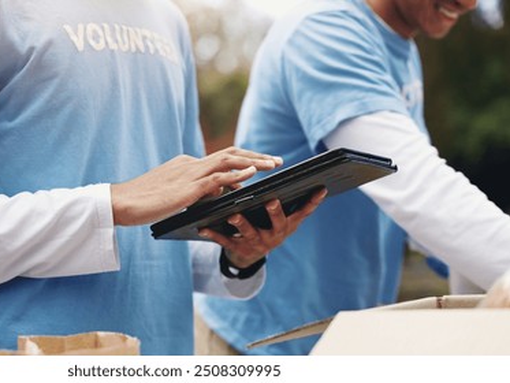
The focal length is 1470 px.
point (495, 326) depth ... 121 centimetres
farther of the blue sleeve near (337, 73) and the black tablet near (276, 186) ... The blue sleeve
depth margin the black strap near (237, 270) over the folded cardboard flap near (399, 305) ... 43 centimetres
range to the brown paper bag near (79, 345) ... 133 centimetres
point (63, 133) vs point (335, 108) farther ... Point (335, 108)
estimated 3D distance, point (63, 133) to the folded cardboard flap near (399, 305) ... 43 centimetres
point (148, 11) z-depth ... 175 centimetres
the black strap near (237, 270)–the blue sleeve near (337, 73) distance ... 30 centimetres
